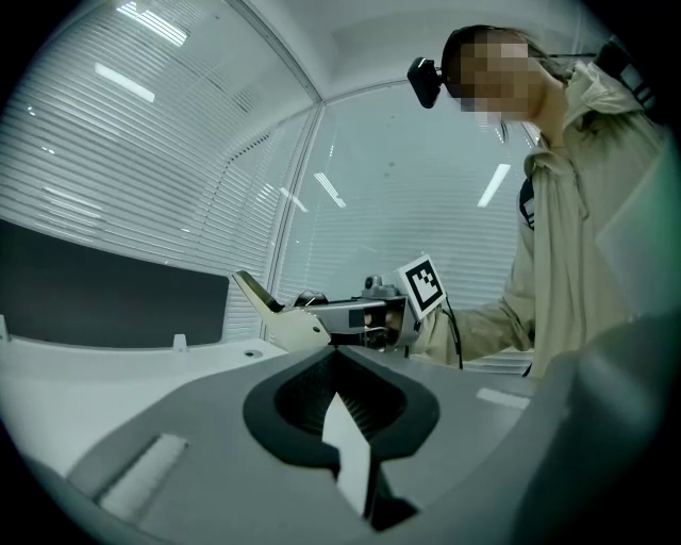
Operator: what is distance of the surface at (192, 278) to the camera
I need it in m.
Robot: Estimated at 0.392m.
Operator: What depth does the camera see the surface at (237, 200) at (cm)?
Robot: The depth is 54.8cm.
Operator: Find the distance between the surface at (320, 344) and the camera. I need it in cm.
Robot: The camera is 14.8cm from the surface at (320, 344).
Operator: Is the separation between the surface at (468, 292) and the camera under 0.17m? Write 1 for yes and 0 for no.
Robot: 0
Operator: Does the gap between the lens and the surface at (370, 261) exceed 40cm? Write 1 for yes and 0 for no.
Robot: 1
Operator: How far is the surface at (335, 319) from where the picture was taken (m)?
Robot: It's roughly 0.154m from the lens.
